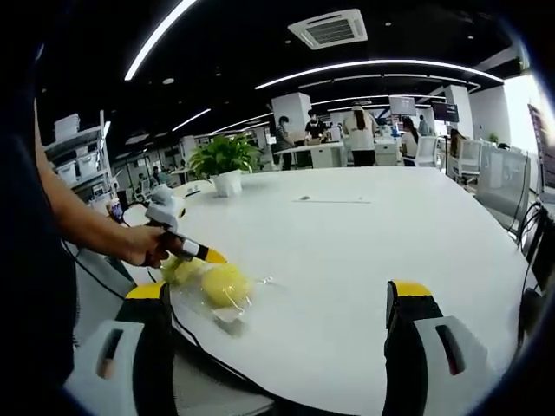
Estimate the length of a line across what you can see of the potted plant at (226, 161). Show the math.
Physical size ≈ 27.2 cm
Endpoints: (211, 179), (245, 139)
Size in the image = √((245 − 211)² + (179 − 139)²) = 52 px
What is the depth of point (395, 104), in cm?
228.2
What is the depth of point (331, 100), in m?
5.223
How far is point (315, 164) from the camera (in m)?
3.294
